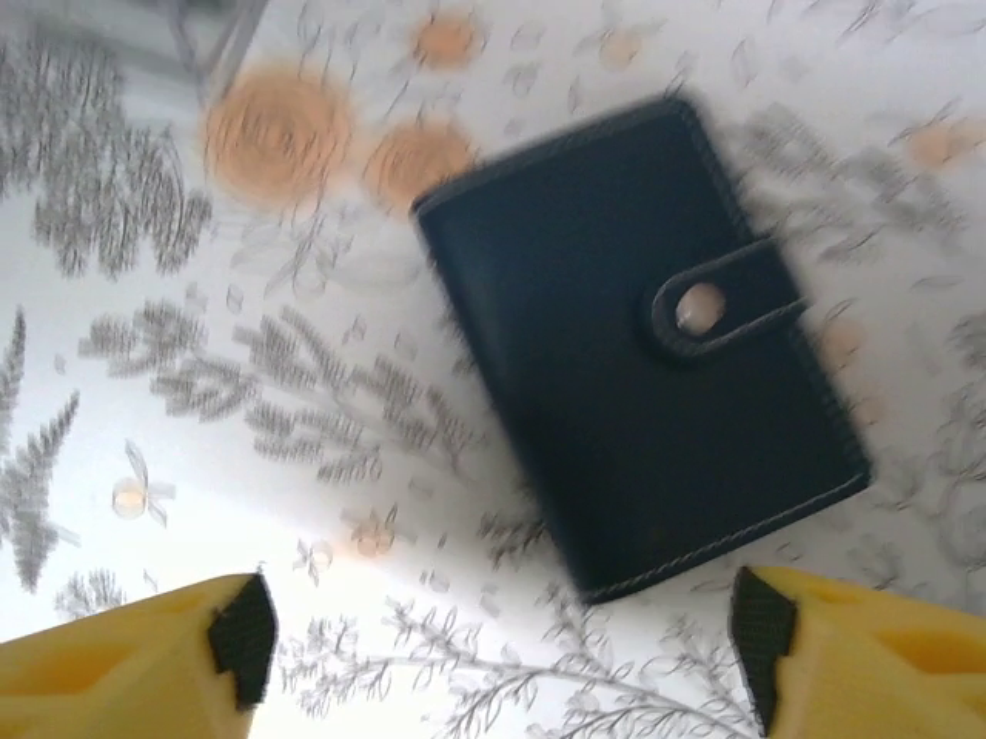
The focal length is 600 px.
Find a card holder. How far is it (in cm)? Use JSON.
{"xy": [675, 419], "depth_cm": 13.7}
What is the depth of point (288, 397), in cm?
15.7
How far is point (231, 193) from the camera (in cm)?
16.3
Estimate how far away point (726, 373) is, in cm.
13.8
